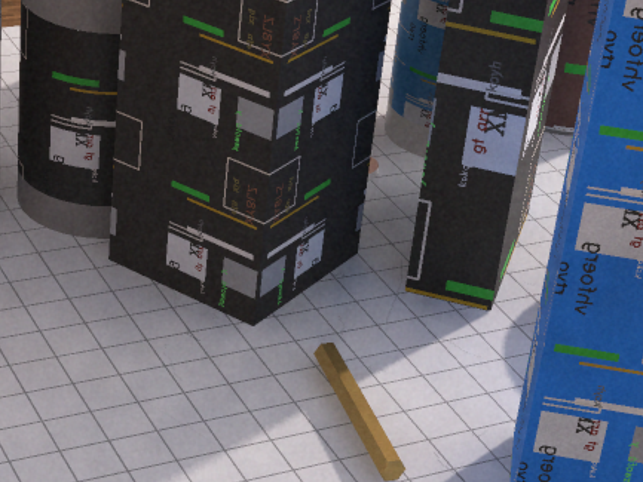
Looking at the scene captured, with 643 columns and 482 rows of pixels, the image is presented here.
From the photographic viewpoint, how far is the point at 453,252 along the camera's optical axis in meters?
0.70

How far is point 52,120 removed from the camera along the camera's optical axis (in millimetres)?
701

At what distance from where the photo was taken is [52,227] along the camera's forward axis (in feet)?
2.38

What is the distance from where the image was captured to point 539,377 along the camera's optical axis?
55.7cm

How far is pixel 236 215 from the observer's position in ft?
2.17

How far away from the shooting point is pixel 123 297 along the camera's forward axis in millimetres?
688

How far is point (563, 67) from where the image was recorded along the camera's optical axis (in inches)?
32.57

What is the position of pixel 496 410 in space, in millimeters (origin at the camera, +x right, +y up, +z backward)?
(63, -61, -650)

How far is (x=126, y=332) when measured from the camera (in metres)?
0.67

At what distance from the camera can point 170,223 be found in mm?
683
